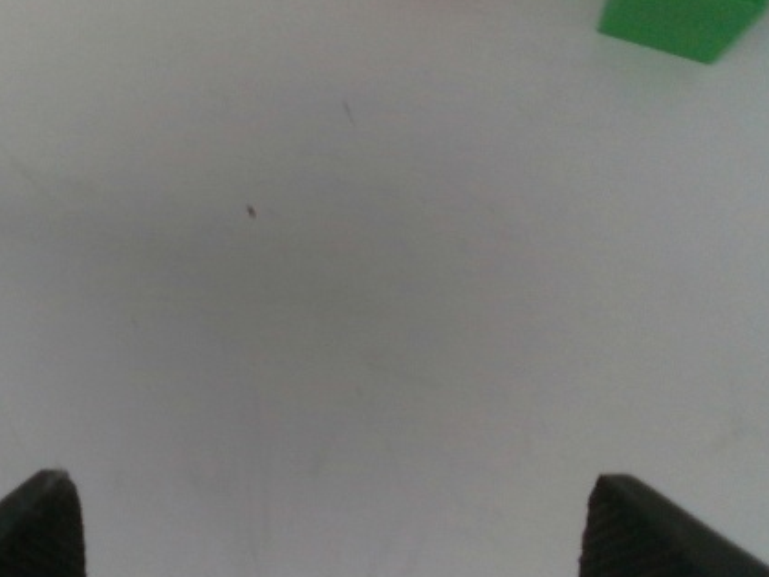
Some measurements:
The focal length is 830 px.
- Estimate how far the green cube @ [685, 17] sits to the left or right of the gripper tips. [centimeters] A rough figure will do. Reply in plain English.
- With respect to the gripper tips, the lateral displacement of the green cube @ [685, 17] is 15 cm to the right.
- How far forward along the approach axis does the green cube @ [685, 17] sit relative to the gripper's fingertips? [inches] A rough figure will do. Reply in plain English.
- For the fingertips to be even with the green cube @ [685, 17], the arm must advance 10 in.
